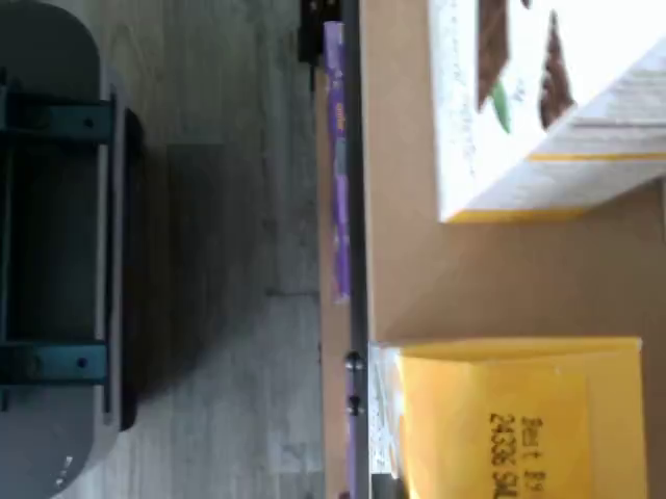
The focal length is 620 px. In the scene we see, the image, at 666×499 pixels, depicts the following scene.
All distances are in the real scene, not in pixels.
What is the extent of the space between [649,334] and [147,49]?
3.108 feet

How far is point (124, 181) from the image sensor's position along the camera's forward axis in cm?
74.9

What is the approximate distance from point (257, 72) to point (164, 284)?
14.61 inches

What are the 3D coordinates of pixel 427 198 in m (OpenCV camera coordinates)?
(0.035, -0.026, 0.256)

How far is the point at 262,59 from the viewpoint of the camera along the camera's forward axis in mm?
1022

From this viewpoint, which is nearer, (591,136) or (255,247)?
(591,136)

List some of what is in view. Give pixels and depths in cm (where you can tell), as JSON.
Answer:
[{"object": "box", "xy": [500, 415]}, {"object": "tan board", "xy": [417, 280], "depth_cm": 25.1}]

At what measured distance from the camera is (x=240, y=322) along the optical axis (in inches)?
37.97

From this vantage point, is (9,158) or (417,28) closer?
(417,28)

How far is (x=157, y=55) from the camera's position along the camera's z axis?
1.011m

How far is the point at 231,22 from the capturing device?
1.027m

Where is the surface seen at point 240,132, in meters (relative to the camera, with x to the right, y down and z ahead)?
(-0.161, -0.205, 1.004)

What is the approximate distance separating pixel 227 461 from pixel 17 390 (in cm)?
39.4

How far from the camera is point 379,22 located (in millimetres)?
265

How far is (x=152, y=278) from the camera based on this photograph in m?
0.964

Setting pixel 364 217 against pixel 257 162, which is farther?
pixel 257 162

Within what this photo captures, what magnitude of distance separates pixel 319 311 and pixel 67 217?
43.1 cm

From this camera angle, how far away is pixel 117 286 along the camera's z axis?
0.688 metres
